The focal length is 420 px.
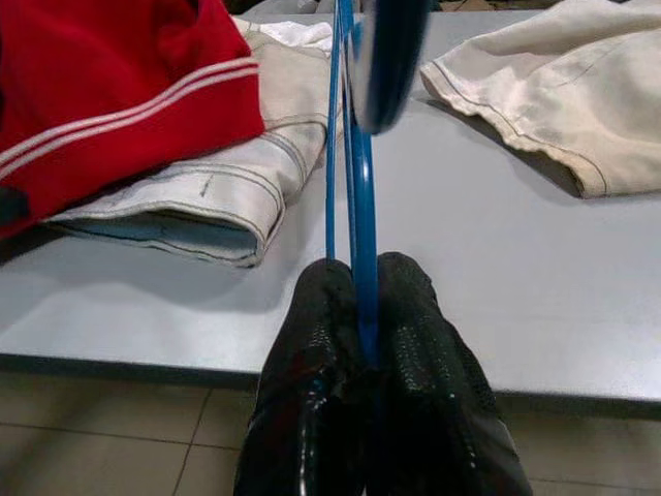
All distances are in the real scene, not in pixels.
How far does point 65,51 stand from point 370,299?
248mm

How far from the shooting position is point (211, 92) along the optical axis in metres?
0.227

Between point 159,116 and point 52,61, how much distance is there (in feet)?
0.222

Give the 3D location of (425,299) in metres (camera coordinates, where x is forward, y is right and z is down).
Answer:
(0.076, 0.017, 0.010)

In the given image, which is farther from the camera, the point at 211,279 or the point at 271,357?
the point at 211,279

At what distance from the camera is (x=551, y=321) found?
193 mm

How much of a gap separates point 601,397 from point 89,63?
0.301 metres

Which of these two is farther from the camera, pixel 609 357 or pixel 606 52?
pixel 606 52

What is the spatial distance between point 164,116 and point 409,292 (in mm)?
196

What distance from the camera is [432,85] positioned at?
38.0cm

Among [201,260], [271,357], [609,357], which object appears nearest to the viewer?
[271,357]

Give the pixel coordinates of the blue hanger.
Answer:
(356, 196)

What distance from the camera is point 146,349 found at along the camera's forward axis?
0.615ft

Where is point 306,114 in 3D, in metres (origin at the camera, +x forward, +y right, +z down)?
(0.278, -0.016, -0.084)

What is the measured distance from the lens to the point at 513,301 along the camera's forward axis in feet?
0.668

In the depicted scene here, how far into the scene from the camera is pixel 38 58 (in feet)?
0.745

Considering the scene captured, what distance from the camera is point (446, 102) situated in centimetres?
37.4

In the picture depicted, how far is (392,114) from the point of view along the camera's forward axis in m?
0.060
